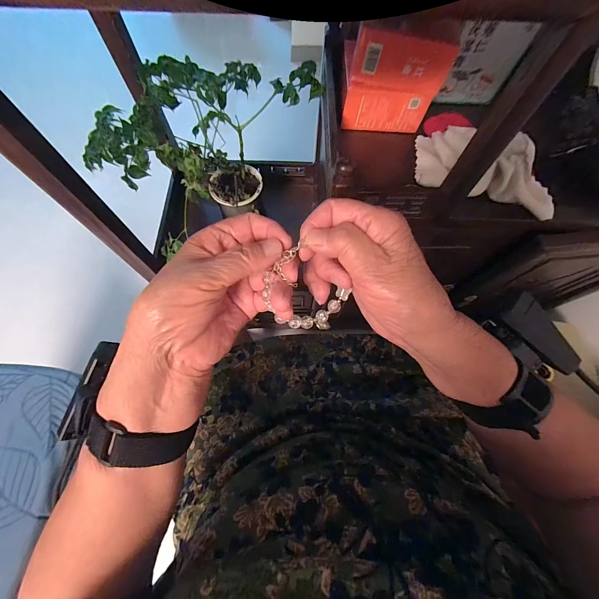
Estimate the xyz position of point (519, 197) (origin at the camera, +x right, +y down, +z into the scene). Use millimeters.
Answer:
(303, -141, 385)

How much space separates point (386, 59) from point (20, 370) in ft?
2.667

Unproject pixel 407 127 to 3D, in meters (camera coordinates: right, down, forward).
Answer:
(0.175, -0.279, 0.455)

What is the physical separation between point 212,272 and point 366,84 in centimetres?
40.3

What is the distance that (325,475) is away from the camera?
23.8cm

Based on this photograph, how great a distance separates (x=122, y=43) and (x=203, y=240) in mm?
510

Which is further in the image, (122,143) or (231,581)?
(122,143)

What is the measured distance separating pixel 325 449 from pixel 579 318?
0.860m

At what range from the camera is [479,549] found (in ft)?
0.577

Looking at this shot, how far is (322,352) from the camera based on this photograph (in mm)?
516

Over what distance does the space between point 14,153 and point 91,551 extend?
37.5 cm

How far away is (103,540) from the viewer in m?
0.180

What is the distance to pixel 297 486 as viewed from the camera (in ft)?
0.764

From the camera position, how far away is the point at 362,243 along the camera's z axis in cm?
17.4

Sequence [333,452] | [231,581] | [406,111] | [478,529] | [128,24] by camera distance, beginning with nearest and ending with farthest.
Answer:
[231,581] < [478,529] < [333,452] < [406,111] < [128,24]

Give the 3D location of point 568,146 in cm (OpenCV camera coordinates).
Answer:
(42.0, -24.0, 43.8)

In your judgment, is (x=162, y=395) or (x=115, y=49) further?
(x=115, y=49)

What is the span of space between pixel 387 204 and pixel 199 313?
1.019ft

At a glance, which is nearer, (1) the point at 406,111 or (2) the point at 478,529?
(2) the point at 478,529

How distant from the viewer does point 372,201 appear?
380 mm

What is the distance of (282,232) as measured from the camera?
0.194 metres

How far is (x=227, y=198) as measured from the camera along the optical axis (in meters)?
0.555

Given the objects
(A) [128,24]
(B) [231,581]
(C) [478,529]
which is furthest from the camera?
(A) [128,24]
